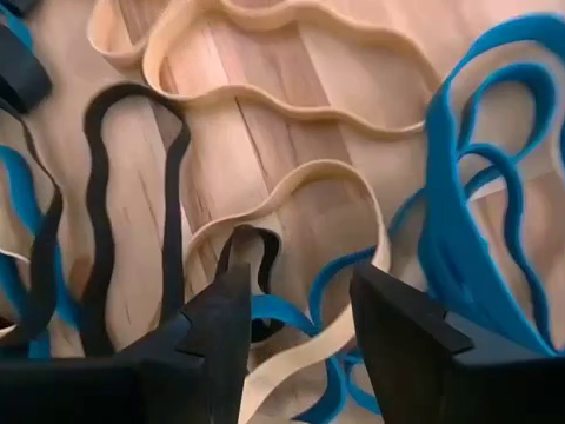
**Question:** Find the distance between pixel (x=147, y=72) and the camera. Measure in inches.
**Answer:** 7.6 inches

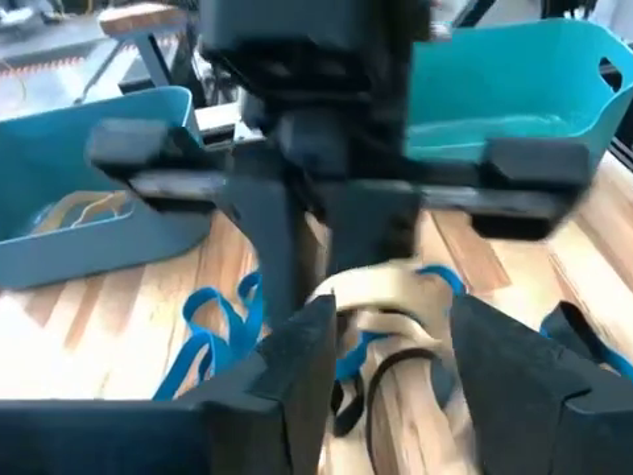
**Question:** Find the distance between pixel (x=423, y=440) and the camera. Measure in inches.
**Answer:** 11.2 inches

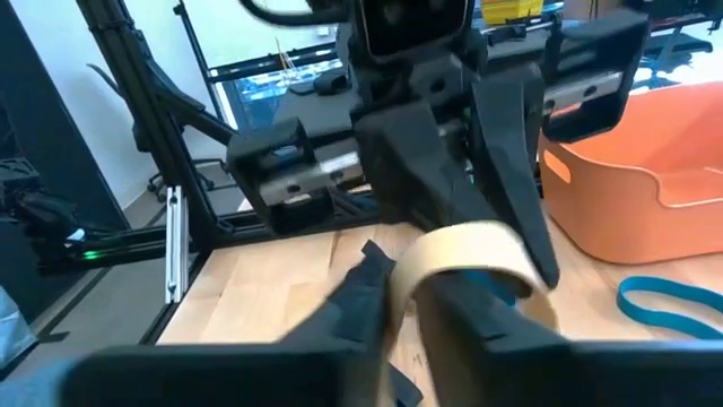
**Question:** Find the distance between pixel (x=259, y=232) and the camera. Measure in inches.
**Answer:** 21.1 inches

